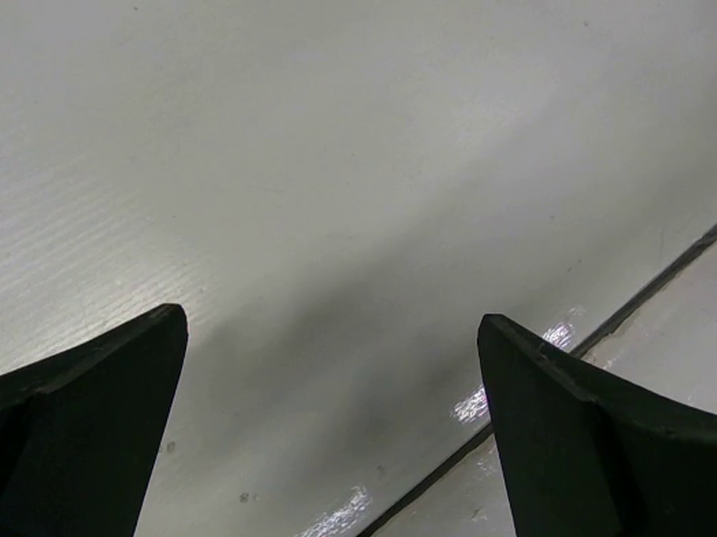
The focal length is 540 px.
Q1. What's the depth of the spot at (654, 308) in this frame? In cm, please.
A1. about 28.5 centimeters

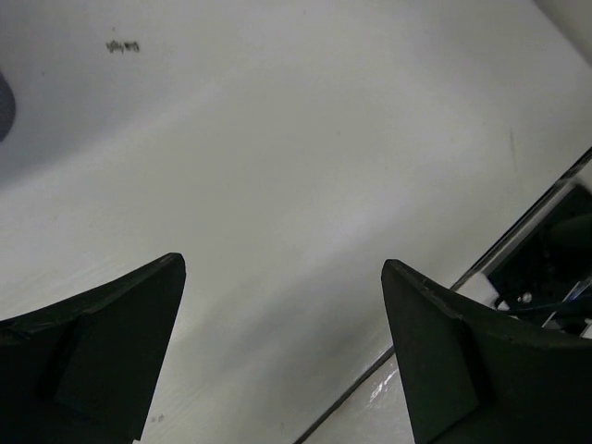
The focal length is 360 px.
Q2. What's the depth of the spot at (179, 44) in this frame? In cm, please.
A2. about 36.7 centimeters

